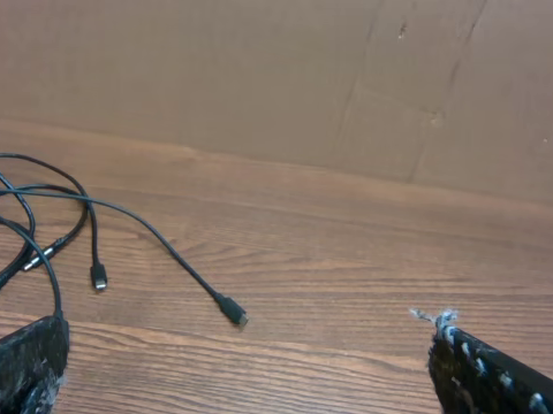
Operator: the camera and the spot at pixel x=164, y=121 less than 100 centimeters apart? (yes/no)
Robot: yes
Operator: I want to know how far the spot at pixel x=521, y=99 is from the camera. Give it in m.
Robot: 0.603
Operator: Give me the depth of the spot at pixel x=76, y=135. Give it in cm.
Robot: 56.7
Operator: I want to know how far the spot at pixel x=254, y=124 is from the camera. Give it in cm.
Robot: 59.9
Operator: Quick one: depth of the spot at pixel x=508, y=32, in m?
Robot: 0.554
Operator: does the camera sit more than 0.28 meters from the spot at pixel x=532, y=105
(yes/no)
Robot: yes
